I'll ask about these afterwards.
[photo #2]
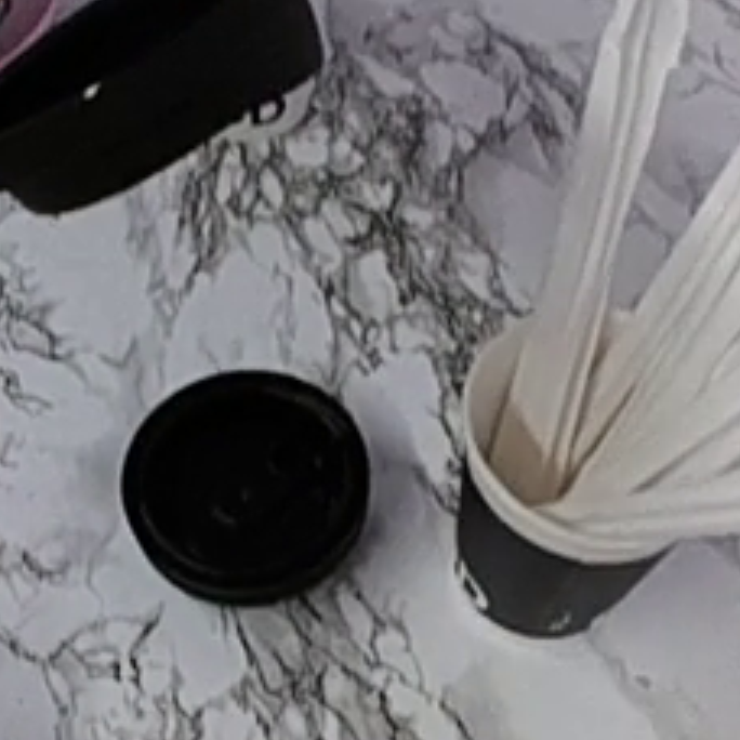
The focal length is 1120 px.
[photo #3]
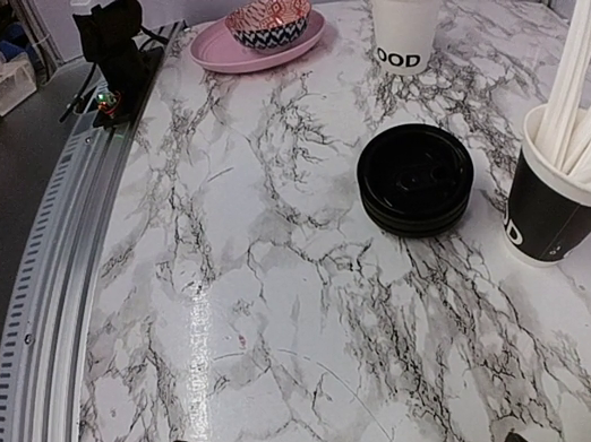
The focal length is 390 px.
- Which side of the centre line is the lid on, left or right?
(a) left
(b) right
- (b) right
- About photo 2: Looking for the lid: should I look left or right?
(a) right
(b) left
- (b) left
